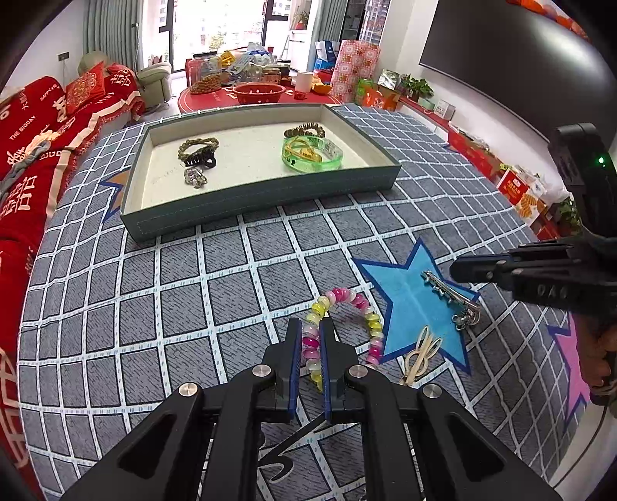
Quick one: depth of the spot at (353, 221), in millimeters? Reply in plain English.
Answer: Seen from the camera, the spot at (353, 221) lies at a depth of 224 millimeters.
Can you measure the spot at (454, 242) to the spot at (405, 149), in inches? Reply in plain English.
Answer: The actual distance between the spot at (454, 242) and the spot at (405, 149) is close to 8.5 inches.
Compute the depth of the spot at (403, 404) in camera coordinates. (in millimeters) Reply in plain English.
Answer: The z-distance from the camera to the spot at (403, 404) is 62 millimeters.
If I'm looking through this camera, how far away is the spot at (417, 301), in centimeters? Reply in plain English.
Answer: The spot at (417, 301) lies at roughly 18.3 centimeters from the camera.
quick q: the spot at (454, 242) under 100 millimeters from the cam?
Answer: no
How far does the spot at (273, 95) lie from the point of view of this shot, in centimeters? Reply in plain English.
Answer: The camera is separated from the spot at (273, 95) by 61.8 centimeters.
